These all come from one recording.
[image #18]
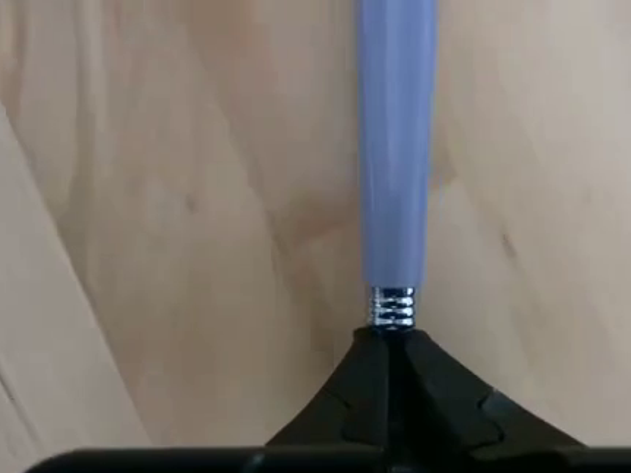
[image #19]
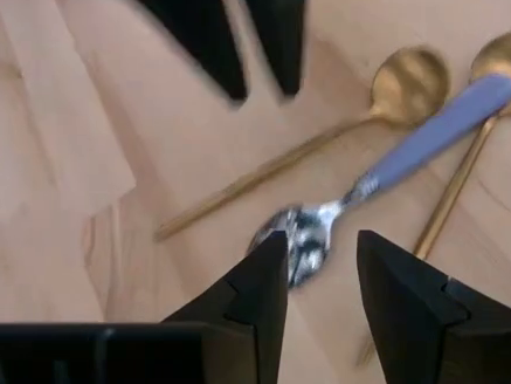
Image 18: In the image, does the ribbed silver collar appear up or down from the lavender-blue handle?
down
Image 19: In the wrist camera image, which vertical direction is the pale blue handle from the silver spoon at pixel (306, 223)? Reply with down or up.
up
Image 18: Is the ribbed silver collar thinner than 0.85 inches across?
yes
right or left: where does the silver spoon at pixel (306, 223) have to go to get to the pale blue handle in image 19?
right
